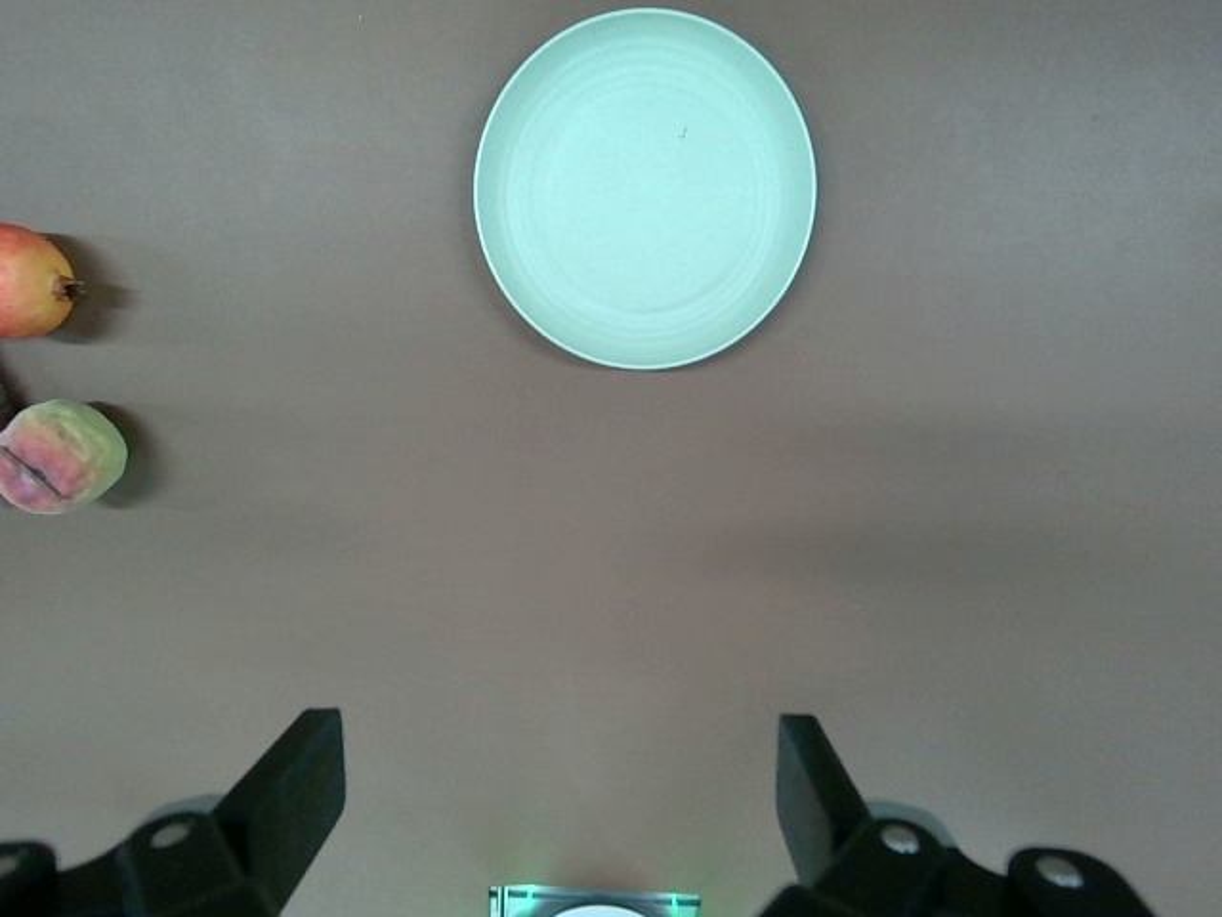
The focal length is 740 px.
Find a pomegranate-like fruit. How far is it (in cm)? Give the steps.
Pixel: (41, 287)
Endpoints: (42, 237), (42, 333)
Apparent size = 333 - 237 = 96 px
Physical size ≈ 6.3 cm
Distance from the camera = focal length × physical size / apparent size = 740 × 6.3 / 96 = 48.6 cm
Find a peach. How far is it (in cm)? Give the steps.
Pixel: (62, 449)
Endpoints: (63, 402), (63, 511)
Apparent size = 511 - 402 = 109 px
Physical size ≈ 7.7 cm
Distance from the camera = focal length × physical size / apparent size = 740 × 7.7 / 109 = 52.3 cm
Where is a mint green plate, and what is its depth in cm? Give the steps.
Pixel: (646, 182)
Endpoints: (491, 111), (799, 265)
Apparent size = √((799 - 491)² + (265 - 111)²) = 344 px
Physical size ≈ 22.7 cm
Distance from the camera = focal length × physical size / apparent size = 740 × 22.7 / 344 = 48.8 cm
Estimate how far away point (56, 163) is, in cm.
50.9
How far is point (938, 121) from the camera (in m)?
0.49
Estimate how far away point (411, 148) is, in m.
0.50
